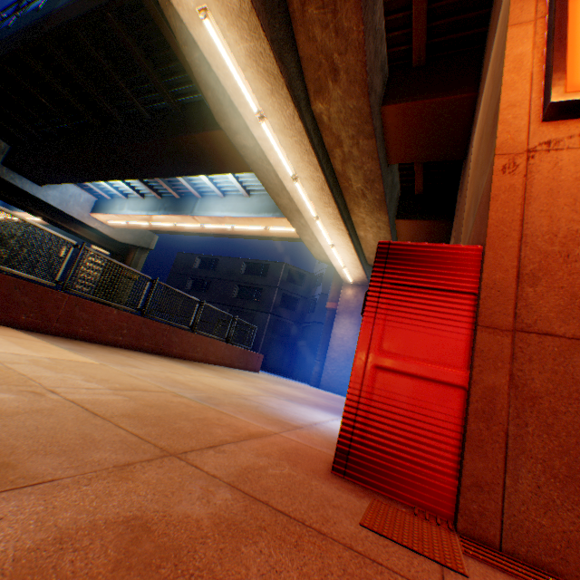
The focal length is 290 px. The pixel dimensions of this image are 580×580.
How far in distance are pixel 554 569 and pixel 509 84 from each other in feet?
11.6

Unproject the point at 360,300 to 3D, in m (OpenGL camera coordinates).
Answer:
(3.94, -0.58, -16.25)

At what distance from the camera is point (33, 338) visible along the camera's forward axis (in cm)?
505

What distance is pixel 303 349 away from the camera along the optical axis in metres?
29.9

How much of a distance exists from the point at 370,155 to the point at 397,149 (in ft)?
4.16

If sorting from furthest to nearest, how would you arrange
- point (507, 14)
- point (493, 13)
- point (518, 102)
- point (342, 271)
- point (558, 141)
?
1. point (342, 271)
2. point (493, 13)
3. point (507, 14)
4. point (518, 102)
5. point (558, 141)

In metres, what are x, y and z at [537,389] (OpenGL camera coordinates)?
(1.56, -0.63, -1.83)

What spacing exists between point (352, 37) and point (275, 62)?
164 centimetres

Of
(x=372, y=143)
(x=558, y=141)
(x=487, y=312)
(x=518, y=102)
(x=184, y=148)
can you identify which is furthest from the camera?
(x=184, y=148)

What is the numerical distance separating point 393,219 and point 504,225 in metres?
10.5

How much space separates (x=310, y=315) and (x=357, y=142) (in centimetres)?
2363

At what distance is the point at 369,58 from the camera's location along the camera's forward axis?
6207 mm

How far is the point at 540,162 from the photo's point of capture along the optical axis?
2.28 metres

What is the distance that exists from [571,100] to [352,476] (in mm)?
3260

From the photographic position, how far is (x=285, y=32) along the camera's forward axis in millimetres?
5812

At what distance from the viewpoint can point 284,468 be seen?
81.3 inches

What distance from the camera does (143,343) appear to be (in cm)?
841

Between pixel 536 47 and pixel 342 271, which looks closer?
pixel 536 47

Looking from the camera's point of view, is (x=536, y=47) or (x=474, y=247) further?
(x=536, y=47)

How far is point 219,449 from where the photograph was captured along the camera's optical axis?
209 centimetres

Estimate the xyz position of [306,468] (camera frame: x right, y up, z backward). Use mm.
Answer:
(126, -1344, -2178)

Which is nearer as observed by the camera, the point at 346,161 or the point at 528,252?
the point at 528,252

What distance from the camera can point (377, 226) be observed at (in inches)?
454
